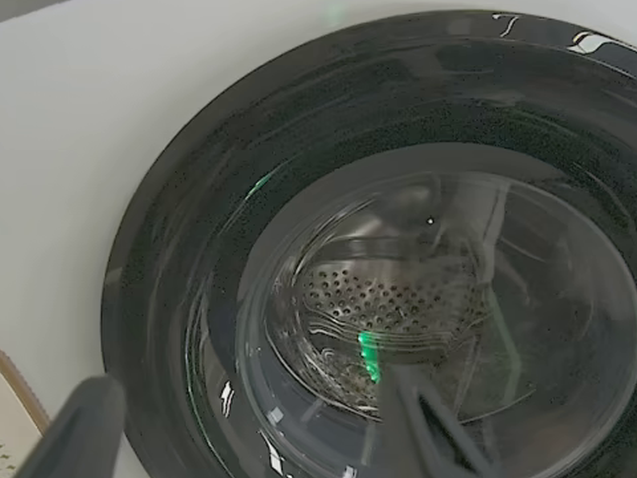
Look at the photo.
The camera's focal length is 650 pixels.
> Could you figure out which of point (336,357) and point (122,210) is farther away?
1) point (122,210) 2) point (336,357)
2) point (336,357)
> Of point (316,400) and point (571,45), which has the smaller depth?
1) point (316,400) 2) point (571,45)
2) point (571,45)
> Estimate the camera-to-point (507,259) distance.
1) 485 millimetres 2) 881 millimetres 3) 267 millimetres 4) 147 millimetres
1) 485 millimetres
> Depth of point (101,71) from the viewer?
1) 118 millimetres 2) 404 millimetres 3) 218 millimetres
2) 404 millimetres
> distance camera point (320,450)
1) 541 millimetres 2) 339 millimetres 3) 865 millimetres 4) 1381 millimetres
1) 541 millimetres
